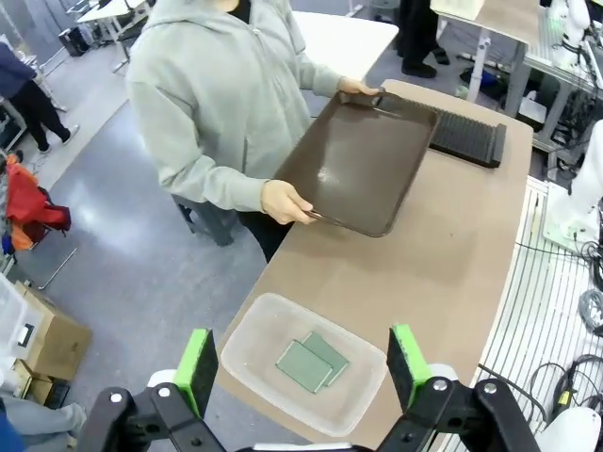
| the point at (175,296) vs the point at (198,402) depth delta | 1.75 m. |
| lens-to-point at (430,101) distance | 1.10 m. |
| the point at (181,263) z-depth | 1.96 m. |
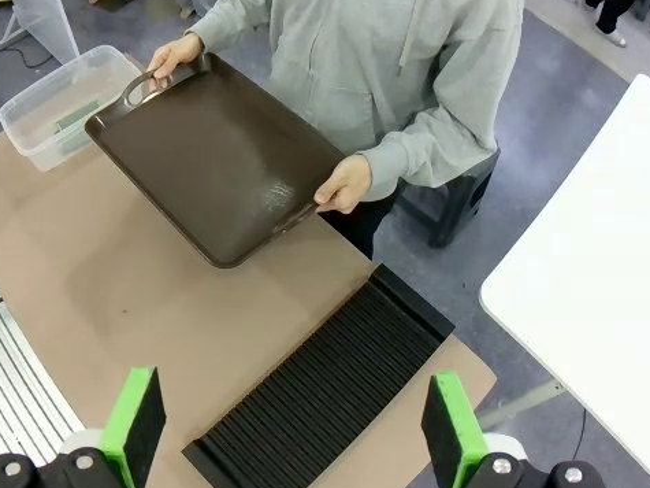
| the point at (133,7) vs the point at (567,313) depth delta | 1.70 m. |
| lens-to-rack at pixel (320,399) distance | 0.80 m. |
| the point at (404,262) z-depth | 1.98 m. |
